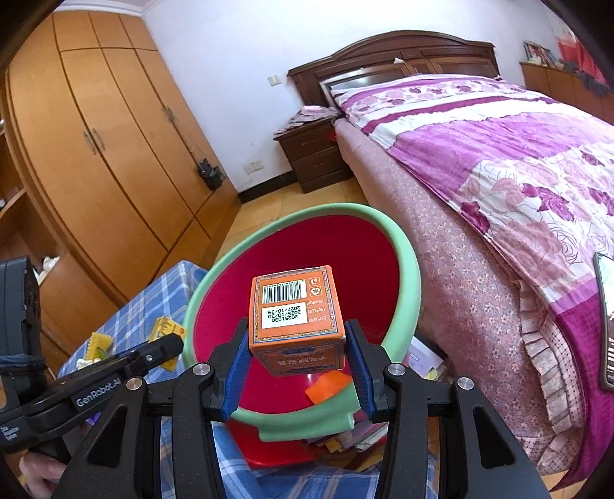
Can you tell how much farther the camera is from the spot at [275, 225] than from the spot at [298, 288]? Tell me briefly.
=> 18.8 cm, approximately.
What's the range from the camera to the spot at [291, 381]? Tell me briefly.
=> It's roughly 35.6 cm from the lens.
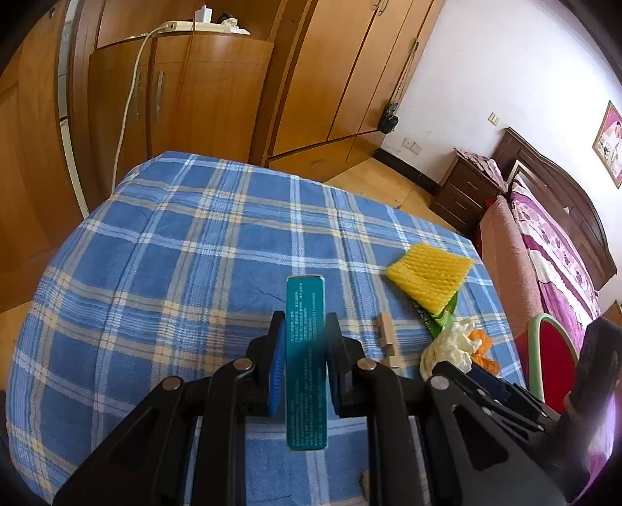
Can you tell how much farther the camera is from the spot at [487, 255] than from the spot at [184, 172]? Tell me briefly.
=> 84.1 cm, approximately.
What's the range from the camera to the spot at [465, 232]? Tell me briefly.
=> It's roughly 161.5 cm from the lens.
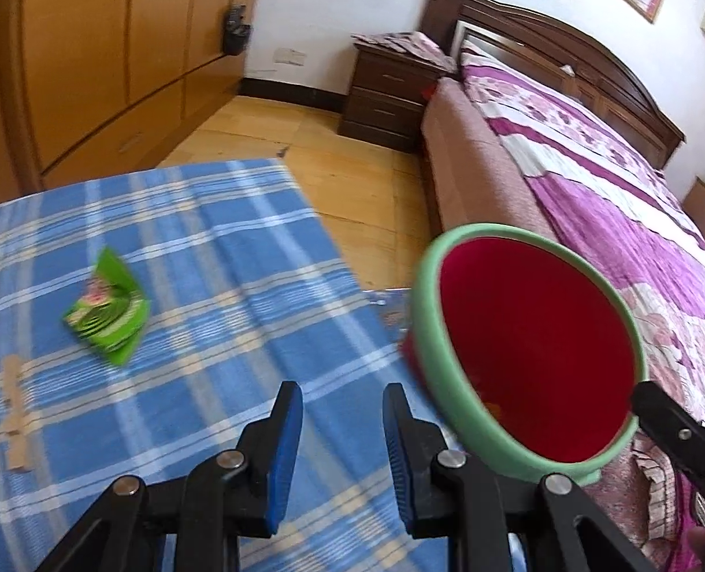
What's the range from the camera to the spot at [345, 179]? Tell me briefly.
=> It's roughly 145.5 cm from the lens.
